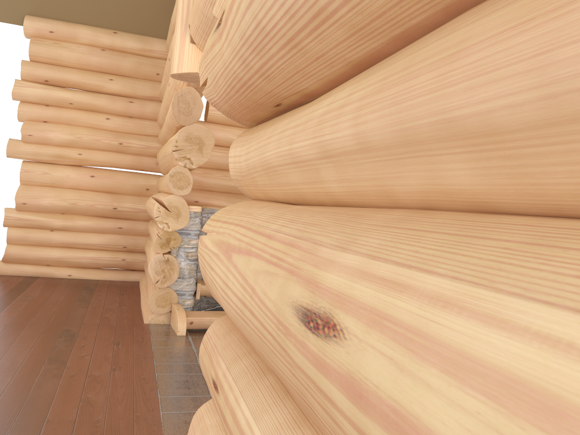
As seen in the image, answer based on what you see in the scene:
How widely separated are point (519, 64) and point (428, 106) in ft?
0.57

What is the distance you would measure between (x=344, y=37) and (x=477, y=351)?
0.79 meters

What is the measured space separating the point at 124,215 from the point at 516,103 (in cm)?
902

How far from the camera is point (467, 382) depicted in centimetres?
42

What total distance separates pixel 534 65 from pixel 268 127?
1.21 m

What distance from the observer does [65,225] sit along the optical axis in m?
8.70

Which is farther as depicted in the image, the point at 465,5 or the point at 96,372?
the point at 96,372

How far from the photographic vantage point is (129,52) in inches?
349

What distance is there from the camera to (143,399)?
155 inches

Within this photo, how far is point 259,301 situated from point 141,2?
8.79m

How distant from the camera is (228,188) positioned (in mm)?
7649

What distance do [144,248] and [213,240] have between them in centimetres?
748

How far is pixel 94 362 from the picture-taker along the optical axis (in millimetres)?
4662

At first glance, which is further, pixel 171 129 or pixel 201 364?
pixel 171 129

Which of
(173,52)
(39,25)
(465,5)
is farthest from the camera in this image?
(39,25)

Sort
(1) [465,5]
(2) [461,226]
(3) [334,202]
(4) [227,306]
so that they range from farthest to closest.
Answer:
(4) [227,306], (3) [334,202], (1) [465,5], (2) [461,226]

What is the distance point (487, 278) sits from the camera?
0.48 metres

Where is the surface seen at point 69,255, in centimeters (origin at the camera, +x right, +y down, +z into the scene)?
(-383, 66, 875)

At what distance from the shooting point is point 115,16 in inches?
340

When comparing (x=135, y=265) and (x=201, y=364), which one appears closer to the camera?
(x=201, y=364)

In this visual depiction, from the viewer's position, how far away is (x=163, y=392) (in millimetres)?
4125

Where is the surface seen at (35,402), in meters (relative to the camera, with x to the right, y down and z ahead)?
(-1.87, 1.36, 3.69)

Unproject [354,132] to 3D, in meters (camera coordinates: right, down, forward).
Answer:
(0.12, -0.16, 0.94)
